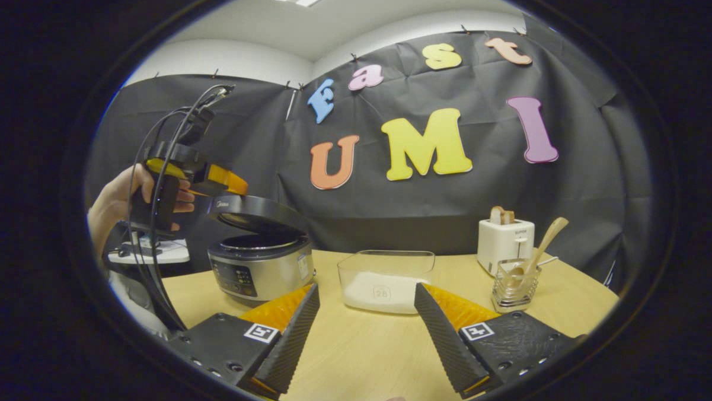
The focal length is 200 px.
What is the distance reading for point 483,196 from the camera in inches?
24.80

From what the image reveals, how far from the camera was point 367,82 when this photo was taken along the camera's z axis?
938 mm

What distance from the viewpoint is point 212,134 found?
100.4cm

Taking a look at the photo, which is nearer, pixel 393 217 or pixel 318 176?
pixel 393 217

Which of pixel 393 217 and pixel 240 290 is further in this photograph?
pixel 393 217

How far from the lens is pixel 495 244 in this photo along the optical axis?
0.426 meters

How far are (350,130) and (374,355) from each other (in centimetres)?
105.6

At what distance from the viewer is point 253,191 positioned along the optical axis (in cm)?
113.2

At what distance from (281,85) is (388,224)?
4.955 feet

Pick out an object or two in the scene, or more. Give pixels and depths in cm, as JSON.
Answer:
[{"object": "holder", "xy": [512, 288], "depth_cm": 23.0}, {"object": "counter", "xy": [366, 353], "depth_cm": 21.1}, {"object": "cooker", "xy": [259, 262], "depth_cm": 32.8}]

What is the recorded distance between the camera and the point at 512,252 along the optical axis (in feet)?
1.239

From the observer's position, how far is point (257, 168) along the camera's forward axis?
1153 mm

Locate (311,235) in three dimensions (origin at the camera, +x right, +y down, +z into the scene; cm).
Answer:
(-26.8, 23.2, 113.7)

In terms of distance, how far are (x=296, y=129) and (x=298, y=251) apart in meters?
1.098

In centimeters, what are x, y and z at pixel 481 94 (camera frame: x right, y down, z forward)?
(53.0, -54.2, 59.4)

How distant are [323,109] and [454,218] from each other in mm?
1039

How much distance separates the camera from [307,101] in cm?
120.2

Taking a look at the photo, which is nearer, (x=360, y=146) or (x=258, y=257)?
(x=258, y=257)
